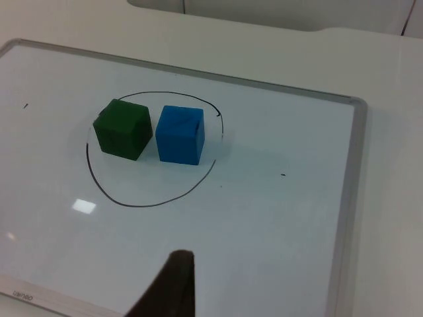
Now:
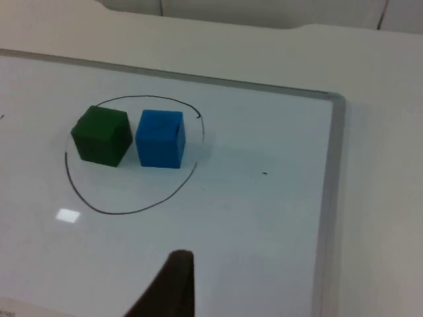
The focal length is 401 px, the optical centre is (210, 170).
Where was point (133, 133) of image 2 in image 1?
[154, 128]
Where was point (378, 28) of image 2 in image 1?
[401, 35]
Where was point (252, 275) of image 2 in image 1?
[267, 274]
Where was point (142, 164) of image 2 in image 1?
[161, 159]
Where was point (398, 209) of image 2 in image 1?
[417, 216]
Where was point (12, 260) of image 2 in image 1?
[31, 247]
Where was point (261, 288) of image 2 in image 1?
[275, 288]
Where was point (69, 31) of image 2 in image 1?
[93, 25]
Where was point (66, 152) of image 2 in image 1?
[87, 143]
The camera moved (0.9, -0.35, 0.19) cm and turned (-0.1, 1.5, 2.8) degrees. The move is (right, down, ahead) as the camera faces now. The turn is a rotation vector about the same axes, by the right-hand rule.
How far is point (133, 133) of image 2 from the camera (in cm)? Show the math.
Match in image 1: (154, 128)
Lens distortion: small
With the camera's turn undone = (154, 128) rotated by (0.1, -1.5, -2.8) degrees = (141, 130)
Disparity in x = 141 - 133 = 8 px, too small to triangulate
Depth by eye: about 53.1 cm
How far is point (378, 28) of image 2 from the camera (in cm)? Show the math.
Match in image 1: (401, 35)
Lens distortion: small
With the camera's turn undone = (401, 35) rotated by (0.1, -1.5, -2.8) degrees = (382, 27)
Disparity in x = 382 - 378 = 4 px, too small to triangulate
Depth by eye: about 70.8 cm
